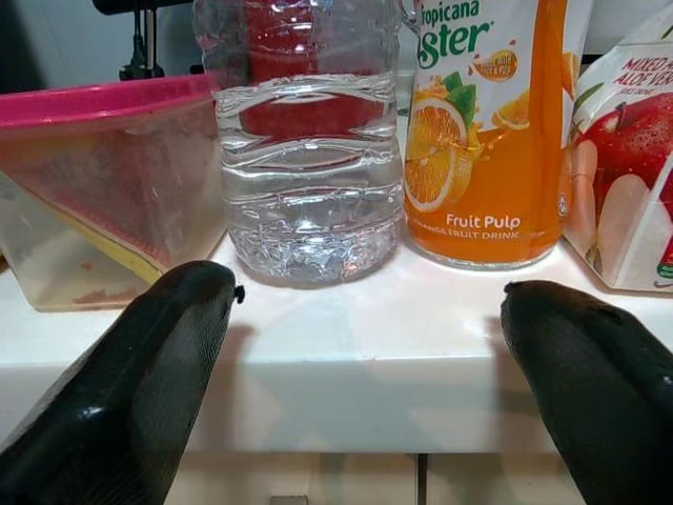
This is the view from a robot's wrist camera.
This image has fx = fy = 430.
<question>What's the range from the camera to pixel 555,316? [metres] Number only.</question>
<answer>0.081</answer>
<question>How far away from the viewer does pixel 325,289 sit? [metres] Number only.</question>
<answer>0.147</answer>
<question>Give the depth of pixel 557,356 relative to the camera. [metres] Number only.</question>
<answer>0.080</answer>
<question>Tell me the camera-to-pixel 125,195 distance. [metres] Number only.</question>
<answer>0.126</answer>
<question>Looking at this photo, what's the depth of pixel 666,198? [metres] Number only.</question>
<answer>0.112</answer>
